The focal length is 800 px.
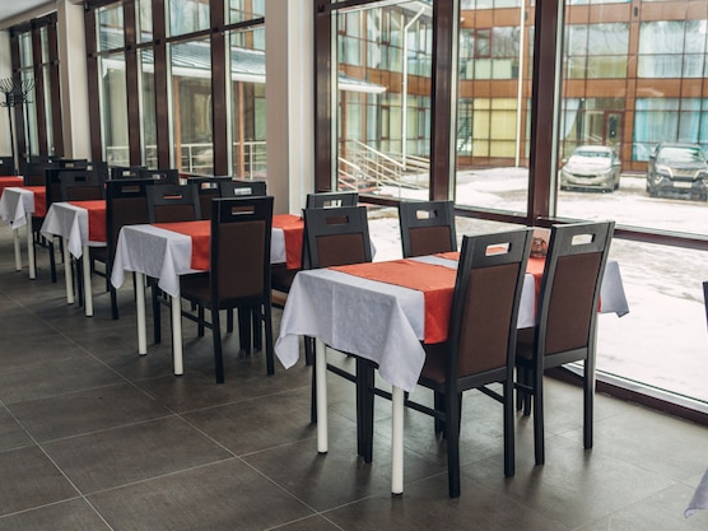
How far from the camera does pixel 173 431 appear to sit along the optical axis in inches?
141

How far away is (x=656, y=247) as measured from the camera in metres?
4.06

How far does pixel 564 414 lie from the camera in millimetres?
3820

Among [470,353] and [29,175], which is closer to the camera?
[470,353]

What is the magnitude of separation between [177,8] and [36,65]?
4.91m

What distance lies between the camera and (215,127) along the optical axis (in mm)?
7658

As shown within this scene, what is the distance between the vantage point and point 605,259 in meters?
3.26

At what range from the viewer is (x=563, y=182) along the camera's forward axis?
4539 mm

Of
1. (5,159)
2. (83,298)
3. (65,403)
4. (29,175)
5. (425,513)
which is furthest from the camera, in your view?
(5,159)

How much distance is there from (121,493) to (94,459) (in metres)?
0.37

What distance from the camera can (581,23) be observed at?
171 inches

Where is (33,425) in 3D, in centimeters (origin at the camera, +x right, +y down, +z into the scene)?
(-144, 72, 364)

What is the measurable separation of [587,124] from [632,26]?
0.55m

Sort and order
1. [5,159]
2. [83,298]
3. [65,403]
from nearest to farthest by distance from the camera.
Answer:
[65,403], [83,298], [5,159]

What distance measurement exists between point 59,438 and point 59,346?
1547mm

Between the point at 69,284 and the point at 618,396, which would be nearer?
the point at 618,396

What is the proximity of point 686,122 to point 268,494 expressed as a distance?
2656 mm

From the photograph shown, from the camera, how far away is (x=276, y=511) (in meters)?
2.84

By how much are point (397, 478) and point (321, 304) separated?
0.72 meters

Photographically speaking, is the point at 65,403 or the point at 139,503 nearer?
the point at 139,503

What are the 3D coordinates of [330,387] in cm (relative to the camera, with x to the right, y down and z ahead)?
(-12, 63, 418)

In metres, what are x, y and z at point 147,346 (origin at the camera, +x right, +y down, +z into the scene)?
(-1.25, 0.49, 4.90)

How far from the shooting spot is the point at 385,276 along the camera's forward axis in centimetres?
318
